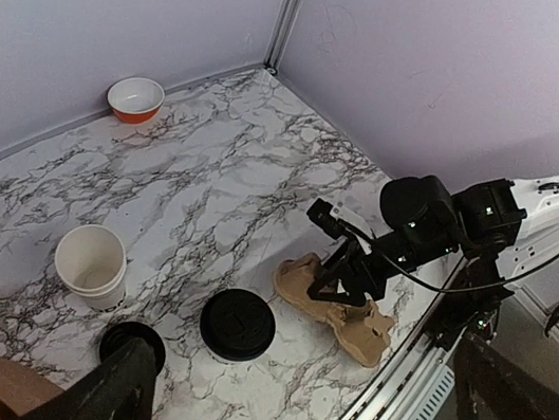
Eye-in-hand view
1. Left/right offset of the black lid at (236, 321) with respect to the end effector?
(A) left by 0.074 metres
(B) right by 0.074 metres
A
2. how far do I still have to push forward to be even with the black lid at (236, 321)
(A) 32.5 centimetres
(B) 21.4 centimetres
B
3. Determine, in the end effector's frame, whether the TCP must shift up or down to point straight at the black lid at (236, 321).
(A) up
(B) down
B
